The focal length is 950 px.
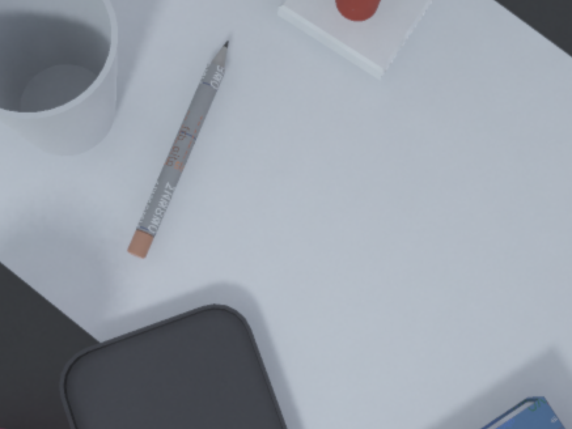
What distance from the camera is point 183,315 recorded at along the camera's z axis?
520 millimetres

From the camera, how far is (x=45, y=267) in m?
0.53

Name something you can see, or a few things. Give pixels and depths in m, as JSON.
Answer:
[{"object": "tray", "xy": [179, 423], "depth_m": 0.517}, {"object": "marker", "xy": [178, 156], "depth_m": 0.540}]

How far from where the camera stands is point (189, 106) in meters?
0.55

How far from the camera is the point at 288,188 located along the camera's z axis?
552 mm

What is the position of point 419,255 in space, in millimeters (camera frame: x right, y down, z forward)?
(77, 24, 549)

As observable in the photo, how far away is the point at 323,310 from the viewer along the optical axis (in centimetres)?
53.9

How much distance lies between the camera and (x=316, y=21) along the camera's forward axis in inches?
22.00

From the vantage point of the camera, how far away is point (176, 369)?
523 mm

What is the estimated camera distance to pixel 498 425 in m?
0.52

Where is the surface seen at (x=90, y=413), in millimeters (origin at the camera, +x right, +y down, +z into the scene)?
(-106, 109, 515)
